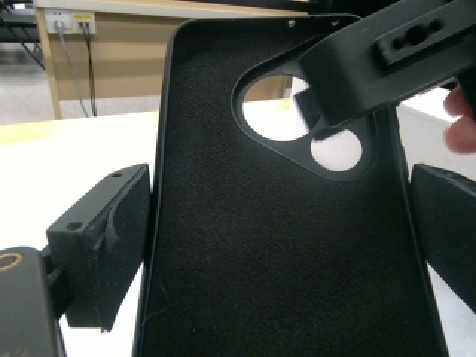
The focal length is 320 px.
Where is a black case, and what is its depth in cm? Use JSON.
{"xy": [286, 268], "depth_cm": 7.8}
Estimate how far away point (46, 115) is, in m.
2.020
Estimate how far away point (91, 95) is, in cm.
138.9
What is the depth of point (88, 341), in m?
0.159
